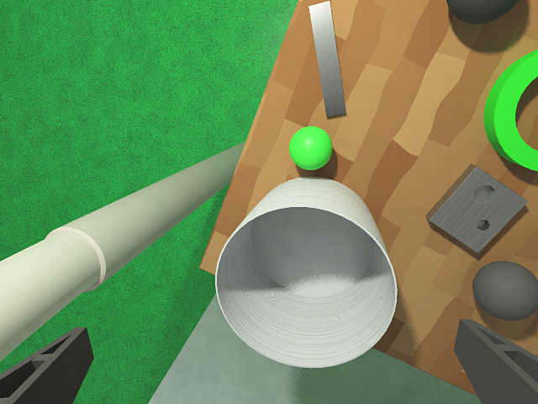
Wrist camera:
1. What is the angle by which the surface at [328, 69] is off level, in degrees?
0
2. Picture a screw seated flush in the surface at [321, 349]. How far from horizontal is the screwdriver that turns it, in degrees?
1
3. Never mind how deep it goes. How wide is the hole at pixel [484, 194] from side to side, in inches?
0.8
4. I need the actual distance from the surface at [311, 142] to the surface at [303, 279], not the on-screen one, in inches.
6.5
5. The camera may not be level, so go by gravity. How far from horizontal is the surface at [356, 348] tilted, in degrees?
90
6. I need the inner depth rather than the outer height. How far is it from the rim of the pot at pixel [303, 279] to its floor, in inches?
4.4
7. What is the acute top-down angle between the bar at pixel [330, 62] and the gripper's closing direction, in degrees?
80
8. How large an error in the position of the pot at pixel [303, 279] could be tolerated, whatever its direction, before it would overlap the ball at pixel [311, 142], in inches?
0.4
